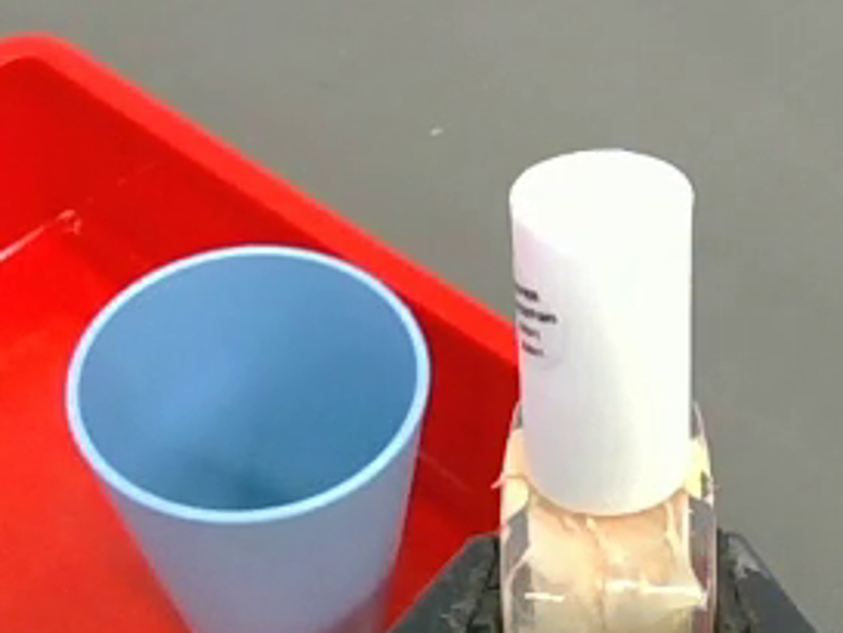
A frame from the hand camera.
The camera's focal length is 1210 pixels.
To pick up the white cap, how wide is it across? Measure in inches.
0.6 in
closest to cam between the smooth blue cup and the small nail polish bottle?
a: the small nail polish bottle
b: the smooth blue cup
a
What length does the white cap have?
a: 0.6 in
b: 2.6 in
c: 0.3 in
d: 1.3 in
d
